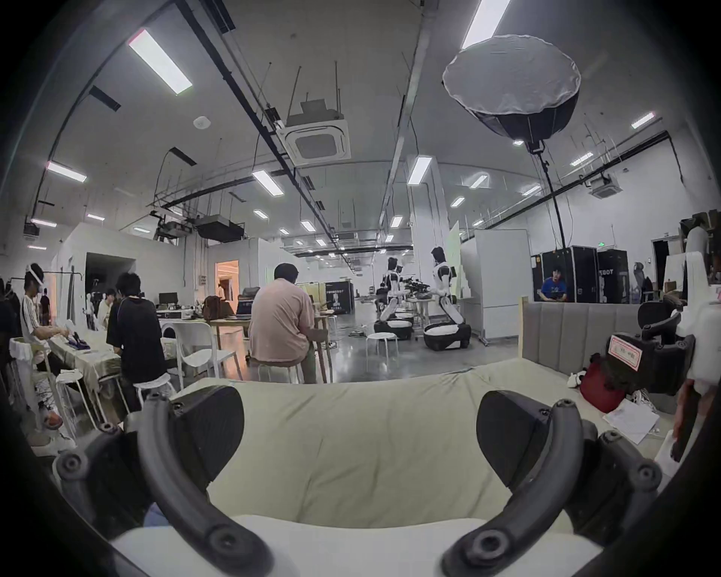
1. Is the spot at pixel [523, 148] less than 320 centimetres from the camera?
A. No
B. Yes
A
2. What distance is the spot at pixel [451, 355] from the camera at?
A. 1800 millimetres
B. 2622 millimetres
B
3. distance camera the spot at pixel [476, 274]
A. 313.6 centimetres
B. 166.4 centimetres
A
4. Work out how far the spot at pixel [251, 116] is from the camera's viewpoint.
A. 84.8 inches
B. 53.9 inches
A
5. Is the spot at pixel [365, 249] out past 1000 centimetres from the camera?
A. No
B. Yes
A
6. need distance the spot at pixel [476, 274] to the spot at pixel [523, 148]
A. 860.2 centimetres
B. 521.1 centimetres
B
